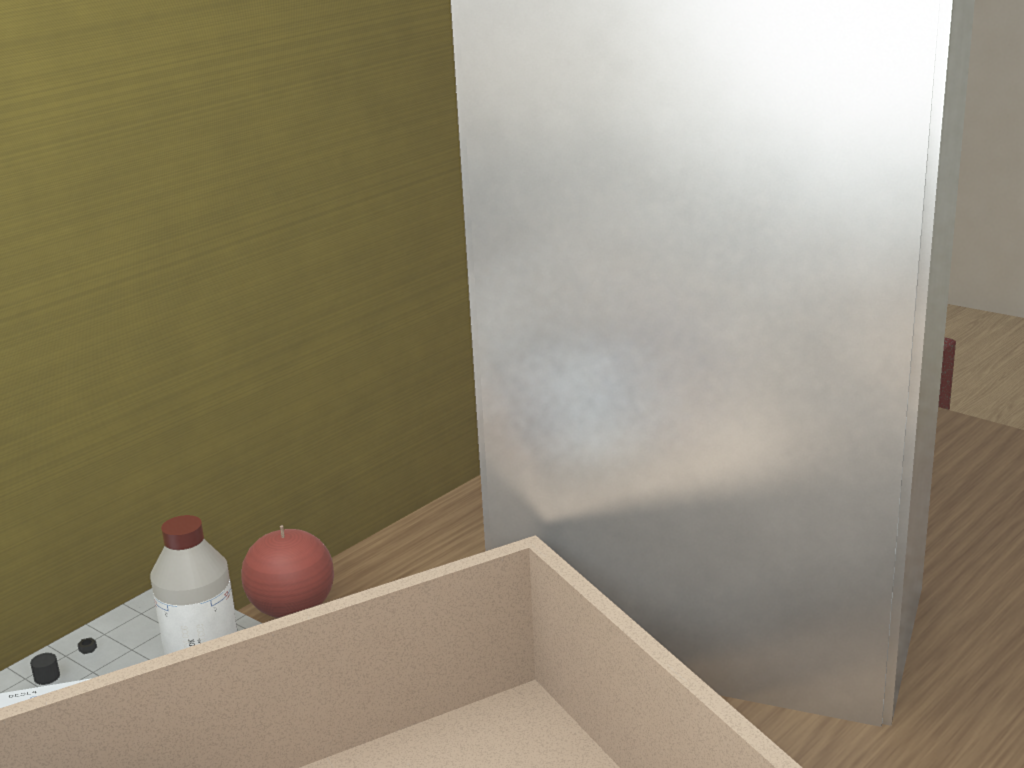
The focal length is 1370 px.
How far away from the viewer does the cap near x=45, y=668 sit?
1072 millimetres.

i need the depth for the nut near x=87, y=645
1112 millimetres.

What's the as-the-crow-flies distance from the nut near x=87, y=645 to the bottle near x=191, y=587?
147 millimetres.

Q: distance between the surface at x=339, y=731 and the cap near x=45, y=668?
261 millimetres.

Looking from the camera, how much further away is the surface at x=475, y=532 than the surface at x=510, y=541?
220 millimetres.

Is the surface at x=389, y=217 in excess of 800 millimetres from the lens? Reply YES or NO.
YES.

